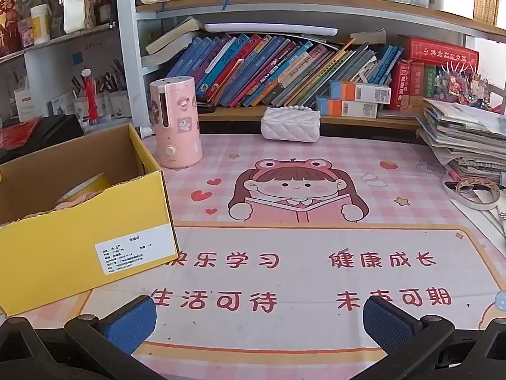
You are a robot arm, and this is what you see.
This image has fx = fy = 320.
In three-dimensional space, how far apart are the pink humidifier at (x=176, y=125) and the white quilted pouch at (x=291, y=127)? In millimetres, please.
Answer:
238 mm
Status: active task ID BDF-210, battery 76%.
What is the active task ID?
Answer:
The active task ID is BDF-210.
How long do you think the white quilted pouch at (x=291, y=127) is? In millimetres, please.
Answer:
121 mm
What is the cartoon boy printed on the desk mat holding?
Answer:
The cartoon is of a girl, not a boy, and she is holding an open book.
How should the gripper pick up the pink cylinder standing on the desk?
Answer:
Grip it gently around its sides and keep it upright while lifting.
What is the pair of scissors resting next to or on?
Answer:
The scissors are by the stack of papers on the right side of the desk.
